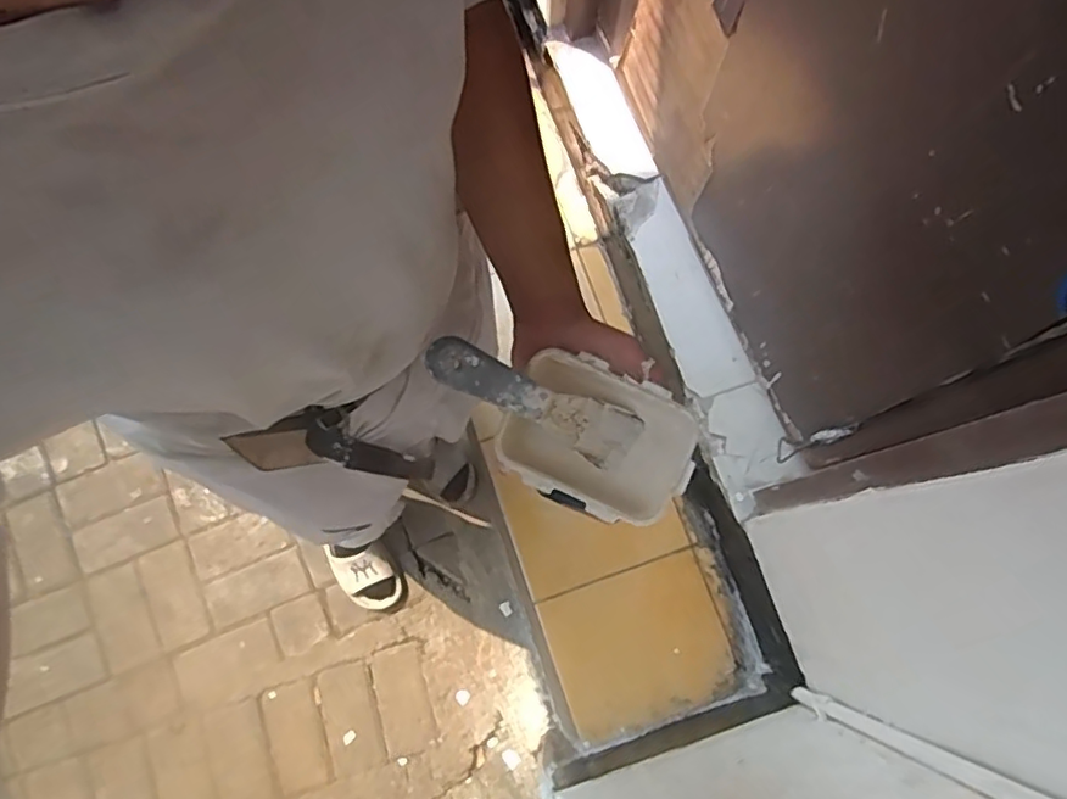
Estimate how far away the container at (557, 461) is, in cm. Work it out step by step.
Endpoints: (505, 414), (680, 494)
True size ≈ 14.5 cm
Size in pixels = √((680 − 505)² + (494 − 414)²) = 192 px
Focal length ≈ 690 px
Depth = focal length × true size / size in pixels = 690 × 14.5 / 192 = 52.1 cm
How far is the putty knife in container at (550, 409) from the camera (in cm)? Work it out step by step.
Endpoints: (425, 352), (633, 443)
True size ≈ 16.6 cm
Size in pixels = √((633 − 425)² + (443 − 352)²) = 227 px
Depth = focal length × true size / size in pixels = 690 × 16.6 / 227 = 50.5 cm
